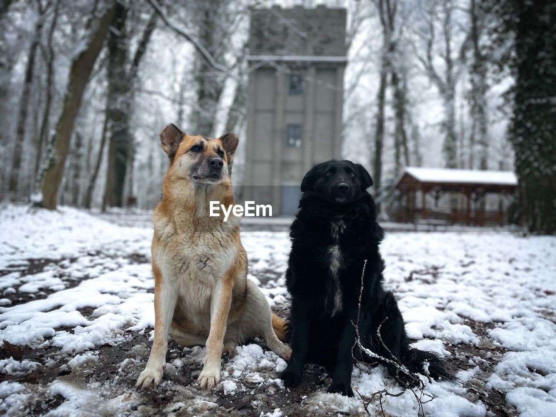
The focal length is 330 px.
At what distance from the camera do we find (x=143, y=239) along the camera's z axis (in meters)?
8.94

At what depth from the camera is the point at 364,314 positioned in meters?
2.37

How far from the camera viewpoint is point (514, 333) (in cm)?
331

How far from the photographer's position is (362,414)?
2006 millimetres

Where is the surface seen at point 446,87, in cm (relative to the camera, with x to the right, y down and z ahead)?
(1306, -939, 2573)

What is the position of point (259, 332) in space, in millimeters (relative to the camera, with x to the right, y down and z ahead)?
(-167, 1099, 2928)

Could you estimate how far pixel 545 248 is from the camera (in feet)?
28.2

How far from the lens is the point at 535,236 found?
35.0 feet

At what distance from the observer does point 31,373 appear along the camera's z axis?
7.34ft

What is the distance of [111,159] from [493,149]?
30981 mm

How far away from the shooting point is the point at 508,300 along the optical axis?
449cm

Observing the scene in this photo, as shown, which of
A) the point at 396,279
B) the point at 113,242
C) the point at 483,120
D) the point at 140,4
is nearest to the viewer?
the point at 396,279

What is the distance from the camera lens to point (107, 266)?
18.4 ft

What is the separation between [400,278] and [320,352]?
3.46 m

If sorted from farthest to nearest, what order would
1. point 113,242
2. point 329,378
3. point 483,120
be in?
1. point 483,120
2. point 113,242
3. point 329,378

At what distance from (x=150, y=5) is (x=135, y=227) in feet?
25.9

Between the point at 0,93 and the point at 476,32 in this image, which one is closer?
the point at 476,32

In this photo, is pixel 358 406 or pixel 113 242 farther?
pixel 113 242

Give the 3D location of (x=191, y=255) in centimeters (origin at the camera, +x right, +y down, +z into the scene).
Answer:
(-61, 33, 235)

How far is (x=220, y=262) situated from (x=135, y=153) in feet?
92.1

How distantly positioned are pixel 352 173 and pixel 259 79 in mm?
21213

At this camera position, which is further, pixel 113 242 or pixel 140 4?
pixel 140 4

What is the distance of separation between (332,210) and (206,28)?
1574cm
